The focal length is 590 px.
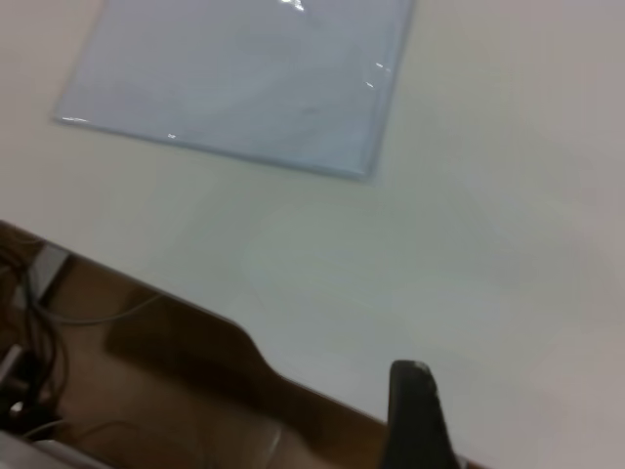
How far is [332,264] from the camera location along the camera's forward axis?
1.650 ft

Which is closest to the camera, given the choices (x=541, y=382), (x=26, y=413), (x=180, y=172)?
(x=541, y=382)

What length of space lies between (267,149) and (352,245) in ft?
0.395

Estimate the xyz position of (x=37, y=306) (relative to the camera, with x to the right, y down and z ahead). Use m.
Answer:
(-0.632, 0.158, 1.407)

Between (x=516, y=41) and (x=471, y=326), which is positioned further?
(x=516, y=41)

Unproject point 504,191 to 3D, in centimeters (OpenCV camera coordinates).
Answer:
(17.1, -4.2, 51.9)

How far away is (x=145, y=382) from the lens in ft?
4.398

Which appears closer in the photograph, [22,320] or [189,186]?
[189,186]

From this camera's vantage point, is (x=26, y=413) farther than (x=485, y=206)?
Yes

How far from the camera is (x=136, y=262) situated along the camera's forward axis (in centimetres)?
51.1

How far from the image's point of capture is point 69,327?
4.571 feet

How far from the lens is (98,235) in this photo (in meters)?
0.521

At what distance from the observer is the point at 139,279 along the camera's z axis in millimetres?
507

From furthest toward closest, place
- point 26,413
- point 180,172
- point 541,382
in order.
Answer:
point 26,413 > point 180,172 > point 541,382

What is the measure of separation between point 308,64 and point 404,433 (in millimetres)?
517

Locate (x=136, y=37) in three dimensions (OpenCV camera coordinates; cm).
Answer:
(-16.9, -20.0, 59.4)

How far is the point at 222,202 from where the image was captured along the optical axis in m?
0.526

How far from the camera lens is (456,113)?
1.793 ft

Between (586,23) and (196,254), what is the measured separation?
0.427 metres

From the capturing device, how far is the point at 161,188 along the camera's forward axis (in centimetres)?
53.4

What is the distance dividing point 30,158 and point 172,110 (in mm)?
137

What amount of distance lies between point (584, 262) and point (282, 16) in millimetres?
363

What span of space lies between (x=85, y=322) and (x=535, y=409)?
1.165 meters
